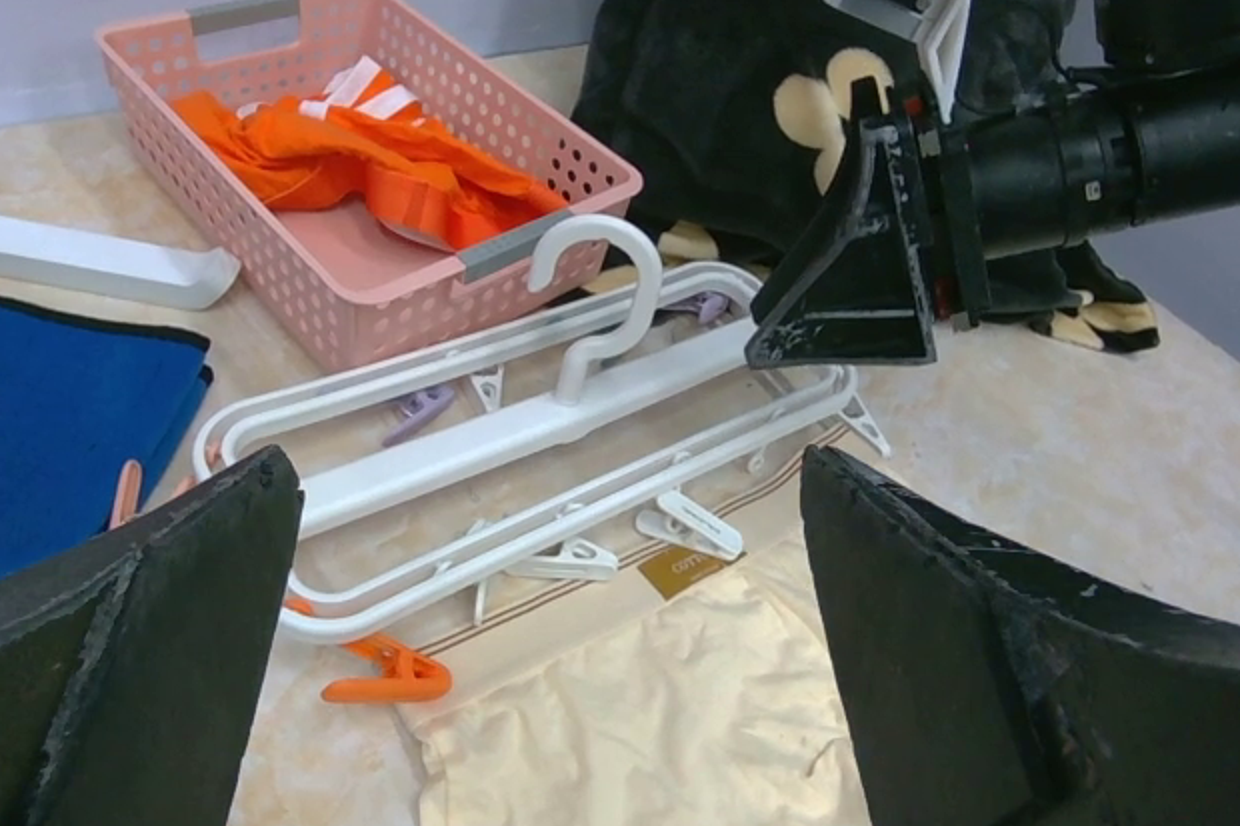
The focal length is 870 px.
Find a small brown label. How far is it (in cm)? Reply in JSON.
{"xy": [679, 567], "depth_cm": 43.3}
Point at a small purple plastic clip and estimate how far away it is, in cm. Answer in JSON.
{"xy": [425, 405], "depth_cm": 45.7}
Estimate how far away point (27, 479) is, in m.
0.381
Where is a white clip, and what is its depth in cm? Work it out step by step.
Location: (585, 561)
Endpoints: (531, 557), (619, 561)
Span in the image = √((619 − 531)² + (561 − 557)²) = 88 px
Real span ≈ 4.4 cm
Depth = focal length × real span ÷ span in the image = 870 × 4.4 ÷ 88 = 43.5 cm
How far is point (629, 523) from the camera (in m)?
0.449
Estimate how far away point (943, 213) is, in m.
0.326
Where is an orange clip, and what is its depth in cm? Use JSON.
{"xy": [413, 681], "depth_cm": 35.5}
